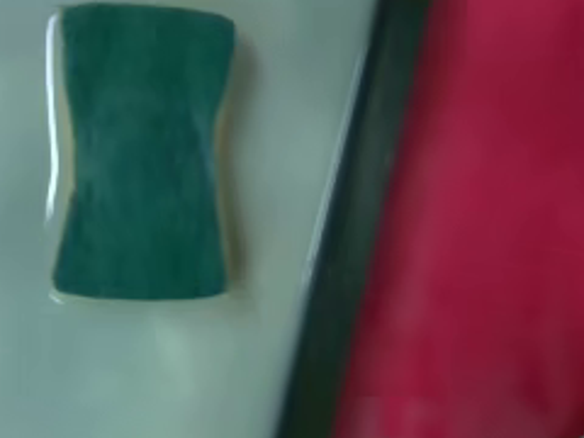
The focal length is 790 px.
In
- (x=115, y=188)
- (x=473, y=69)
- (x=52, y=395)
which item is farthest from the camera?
(x=473, y=69)

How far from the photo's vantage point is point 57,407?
263 millimetres

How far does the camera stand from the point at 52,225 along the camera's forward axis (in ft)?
0.864

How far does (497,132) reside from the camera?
288mm

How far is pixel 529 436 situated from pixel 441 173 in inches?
4.05

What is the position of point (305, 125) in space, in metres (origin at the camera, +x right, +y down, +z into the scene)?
(0.005, -0.033, 0.275)

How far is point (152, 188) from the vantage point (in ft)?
0.792

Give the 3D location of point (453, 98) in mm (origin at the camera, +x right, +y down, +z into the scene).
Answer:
(59, -44, 285)

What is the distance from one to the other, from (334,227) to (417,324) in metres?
0.049

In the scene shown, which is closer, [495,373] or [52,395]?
[52,395]

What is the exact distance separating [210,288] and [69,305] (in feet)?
0.175

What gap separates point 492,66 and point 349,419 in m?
0.137

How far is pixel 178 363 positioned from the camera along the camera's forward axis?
26.9cm

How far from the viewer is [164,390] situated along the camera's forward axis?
0.879 feet

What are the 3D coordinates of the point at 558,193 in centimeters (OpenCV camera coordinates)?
(9.9, -1.0, 29.2)

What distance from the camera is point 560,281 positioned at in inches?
11.49

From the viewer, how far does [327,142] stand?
27.6 centimetres

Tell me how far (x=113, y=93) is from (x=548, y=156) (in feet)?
0.520

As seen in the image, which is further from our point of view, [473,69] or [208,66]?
[473,69]

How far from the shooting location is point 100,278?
239mm

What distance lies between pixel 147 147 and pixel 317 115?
0.064 metres

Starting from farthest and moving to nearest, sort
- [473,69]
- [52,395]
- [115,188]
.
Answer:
[473,69]
[52,395]
[115,188]
